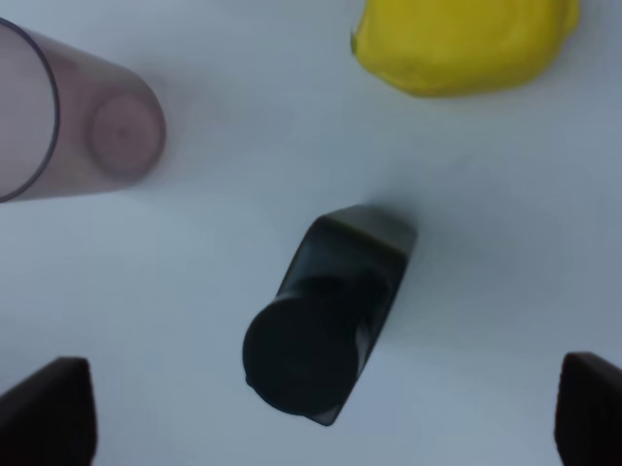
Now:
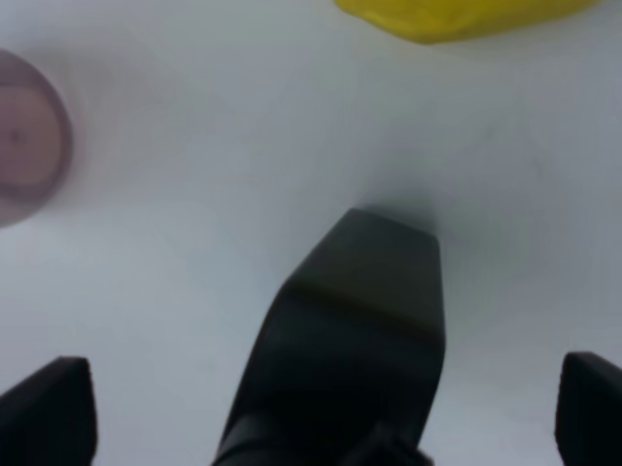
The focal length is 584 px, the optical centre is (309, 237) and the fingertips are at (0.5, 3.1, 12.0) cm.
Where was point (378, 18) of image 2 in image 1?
[387, 74]
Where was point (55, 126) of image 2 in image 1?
[153, 126]
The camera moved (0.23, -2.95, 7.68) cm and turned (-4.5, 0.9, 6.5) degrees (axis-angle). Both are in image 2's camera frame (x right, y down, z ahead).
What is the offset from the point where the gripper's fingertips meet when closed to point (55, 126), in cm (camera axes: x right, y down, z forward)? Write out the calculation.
Same point in image 1: (153, 126)
Lens distortion: small
Corrected for the turn = (153, 126) rotated by (4.5, -0.9, -6.5) degrees = (126, 97)
Disparity in x = 126 - 55 = 71 px
Pixels from centre = 126 - 309 = -183 px
Depth = (focal length × move right - pixels from centre × move ahead) / disparity = (584 × 0.23 - (-183) × 7.68) / 71 = (134.32 - (-1405.44)) / 71 = 1539.76 / 71 = 21.7 cm
Right of the camera = (x - centre x) × depth / focal length = (55 - 309) × 21.7 / 584 = -9.4 cm
Down from the camera = (y - centre y) × depth / focal length = (126 - 237) × 21.7 / 584 = -4.1 cm
From the fingertips = (right, down, depth) - fingertips = (-9.4, -4.1, 21.7) - (0.5, 3.1, 12.0) = (-9.9, -7.2, 9.7) cm
Is that point where the fingertips would close? no
